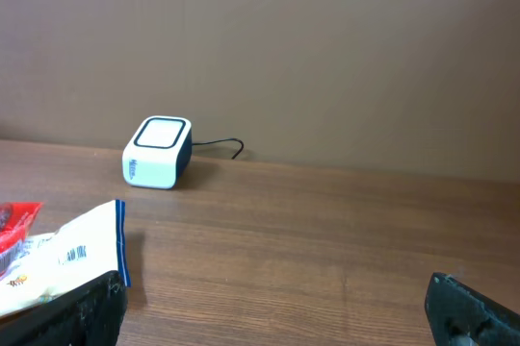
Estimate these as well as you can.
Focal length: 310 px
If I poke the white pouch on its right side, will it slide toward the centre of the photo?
no

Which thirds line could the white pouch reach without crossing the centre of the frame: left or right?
left

